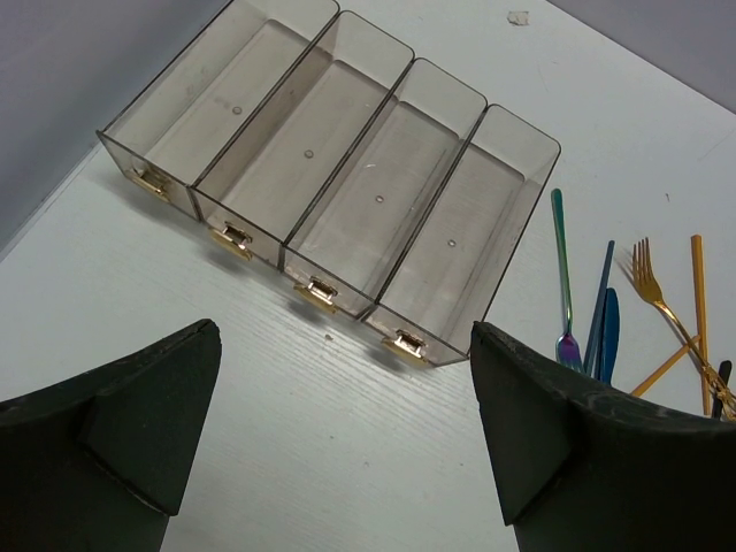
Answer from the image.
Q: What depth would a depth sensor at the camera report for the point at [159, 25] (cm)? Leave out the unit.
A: 41.4
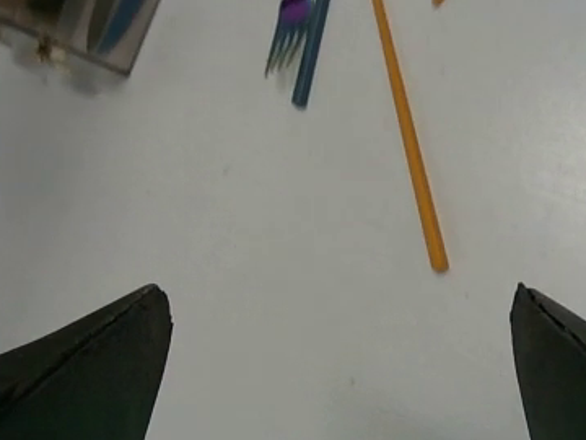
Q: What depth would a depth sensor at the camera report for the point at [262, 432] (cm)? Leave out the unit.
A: 33.6
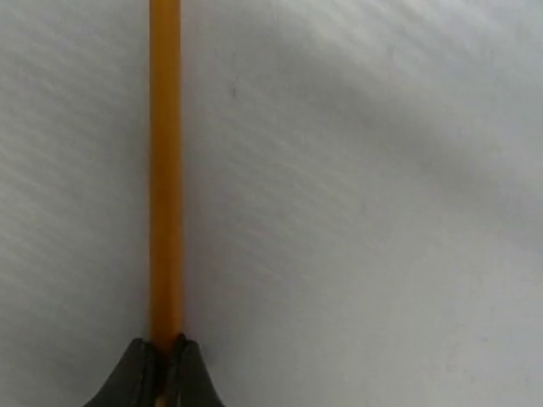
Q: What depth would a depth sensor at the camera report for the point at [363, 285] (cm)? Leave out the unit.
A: 14.4
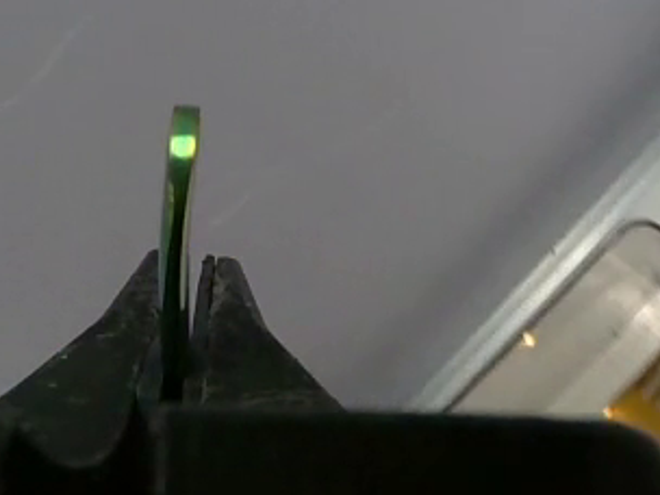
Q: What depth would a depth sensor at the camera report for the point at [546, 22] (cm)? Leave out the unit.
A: 33.0
